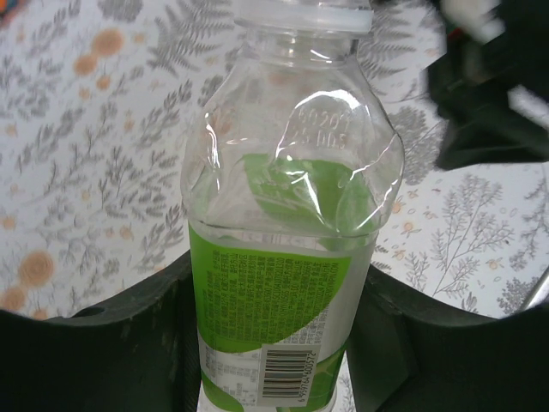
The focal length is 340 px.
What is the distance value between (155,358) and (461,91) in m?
0.176

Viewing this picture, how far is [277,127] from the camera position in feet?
0.263

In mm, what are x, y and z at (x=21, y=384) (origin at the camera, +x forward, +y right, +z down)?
(40, -30, 21)

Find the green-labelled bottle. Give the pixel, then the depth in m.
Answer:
(283, 257), 0.080 m

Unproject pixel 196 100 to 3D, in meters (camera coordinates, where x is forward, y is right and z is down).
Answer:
(0.410, -0.091, -0.130)

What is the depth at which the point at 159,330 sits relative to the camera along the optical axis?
80 mm

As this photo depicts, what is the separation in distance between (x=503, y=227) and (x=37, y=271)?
20.46 inches

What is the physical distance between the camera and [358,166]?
0.265 feet

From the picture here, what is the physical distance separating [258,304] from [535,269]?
39.2 centimetres

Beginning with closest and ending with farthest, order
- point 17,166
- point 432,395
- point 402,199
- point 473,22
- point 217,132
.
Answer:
1. point 432,395
2. point 217,132
3. point 473,22
4. point 402,199
5. point 17,166

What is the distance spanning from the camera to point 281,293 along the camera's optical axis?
3.34 inches

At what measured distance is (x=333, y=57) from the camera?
0.253 ft

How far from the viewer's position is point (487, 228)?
0.364 meters

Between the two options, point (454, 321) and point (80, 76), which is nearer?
point (454, 321)

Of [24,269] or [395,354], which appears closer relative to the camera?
[395,354]

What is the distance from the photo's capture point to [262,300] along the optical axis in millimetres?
86

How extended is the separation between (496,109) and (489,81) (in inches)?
0.60

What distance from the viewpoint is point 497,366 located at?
0.044 metres
